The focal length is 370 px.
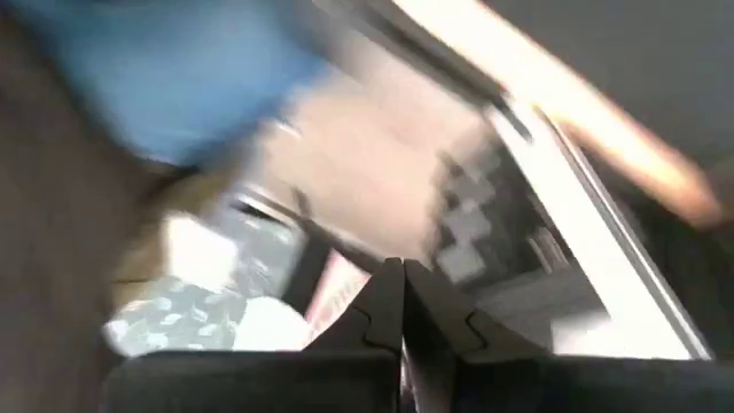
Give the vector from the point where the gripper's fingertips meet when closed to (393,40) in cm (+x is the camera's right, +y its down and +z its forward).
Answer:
(0.0, -9.0, 5.1)

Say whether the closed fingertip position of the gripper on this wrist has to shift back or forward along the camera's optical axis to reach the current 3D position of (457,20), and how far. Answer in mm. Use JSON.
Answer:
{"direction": "forward", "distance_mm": 36}

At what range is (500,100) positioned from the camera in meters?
0.165

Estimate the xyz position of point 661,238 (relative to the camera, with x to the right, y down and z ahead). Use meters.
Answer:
(0.141, 0.015, 0.179)

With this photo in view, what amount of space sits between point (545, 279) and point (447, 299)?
0.196m

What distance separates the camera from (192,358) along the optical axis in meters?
0.034

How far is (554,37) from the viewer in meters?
0.139

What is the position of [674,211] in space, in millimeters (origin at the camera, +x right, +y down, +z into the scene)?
(149, 2, 180)

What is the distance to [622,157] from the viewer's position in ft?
0.551

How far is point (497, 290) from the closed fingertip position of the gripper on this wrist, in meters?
0.190

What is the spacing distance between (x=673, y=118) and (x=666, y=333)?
0.084 m

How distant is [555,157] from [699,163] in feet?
0.208

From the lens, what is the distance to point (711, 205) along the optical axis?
172 mm

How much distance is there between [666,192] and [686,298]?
1.93 inches

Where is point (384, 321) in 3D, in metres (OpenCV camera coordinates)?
(0.003, 0.020, 0.067)

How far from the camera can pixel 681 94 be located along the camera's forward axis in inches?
5.54

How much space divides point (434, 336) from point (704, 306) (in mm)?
156

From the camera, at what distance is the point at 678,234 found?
17.7 centimetres

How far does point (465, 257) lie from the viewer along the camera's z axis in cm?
31.9

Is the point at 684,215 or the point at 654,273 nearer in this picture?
the point at 654,273

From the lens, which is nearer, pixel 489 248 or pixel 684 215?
pixel 684 215

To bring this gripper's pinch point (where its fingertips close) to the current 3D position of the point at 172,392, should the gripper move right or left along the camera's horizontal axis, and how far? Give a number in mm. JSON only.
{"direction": "left", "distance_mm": 30}

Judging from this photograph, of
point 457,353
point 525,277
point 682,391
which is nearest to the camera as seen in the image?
point 682,391

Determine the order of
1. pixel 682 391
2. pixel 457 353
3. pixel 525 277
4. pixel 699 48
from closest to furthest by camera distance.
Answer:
pixel 682 391 → pixel 457 353 → pixel 699 48 → pixel 525 277

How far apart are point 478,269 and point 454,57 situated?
189 mm

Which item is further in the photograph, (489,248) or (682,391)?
(489,248)

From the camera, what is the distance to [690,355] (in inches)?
5.28
